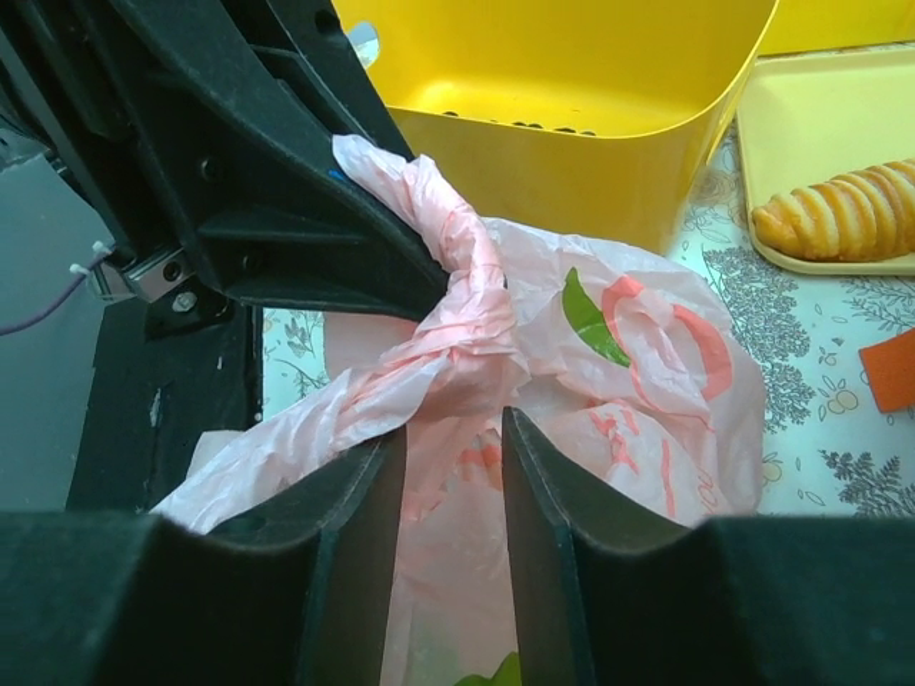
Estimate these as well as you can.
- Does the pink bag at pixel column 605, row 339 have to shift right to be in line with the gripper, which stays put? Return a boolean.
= false
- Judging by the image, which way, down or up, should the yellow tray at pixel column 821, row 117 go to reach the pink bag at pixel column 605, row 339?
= down
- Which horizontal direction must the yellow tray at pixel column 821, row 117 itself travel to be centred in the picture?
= left
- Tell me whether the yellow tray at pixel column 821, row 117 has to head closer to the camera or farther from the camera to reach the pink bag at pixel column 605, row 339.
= closer
